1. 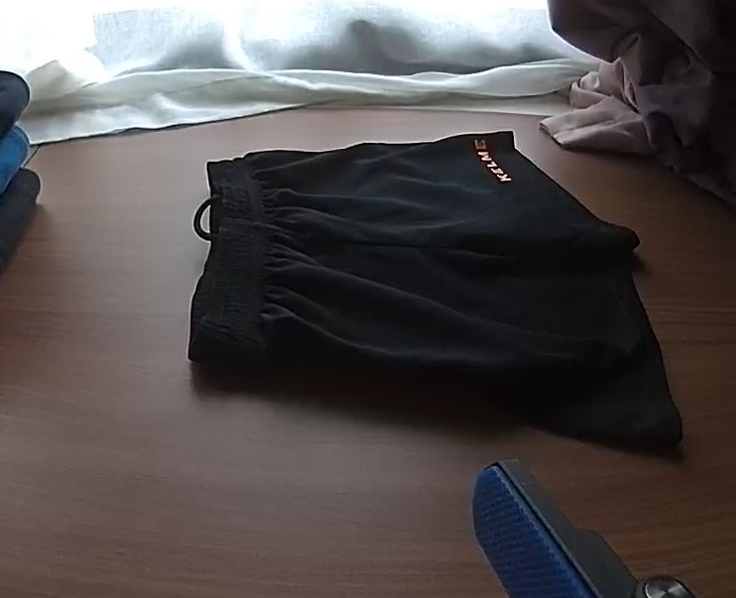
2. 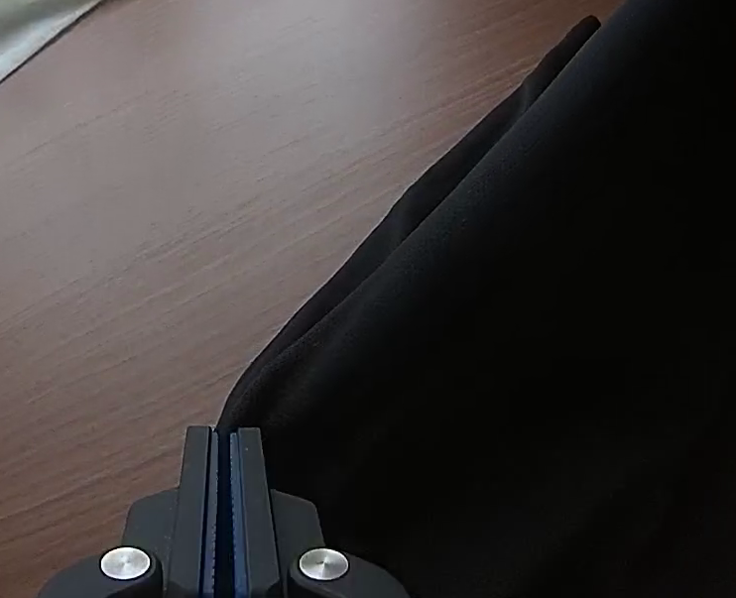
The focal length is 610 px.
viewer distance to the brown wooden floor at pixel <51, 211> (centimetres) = 25.0
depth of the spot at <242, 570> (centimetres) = 7.9
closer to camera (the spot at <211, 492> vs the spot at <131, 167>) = spot at <211, 492>
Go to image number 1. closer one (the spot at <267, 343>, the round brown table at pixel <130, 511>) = round brown table at pixel <130, 511>
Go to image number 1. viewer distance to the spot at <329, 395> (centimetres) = 35.3
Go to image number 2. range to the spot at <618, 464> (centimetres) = 16.7
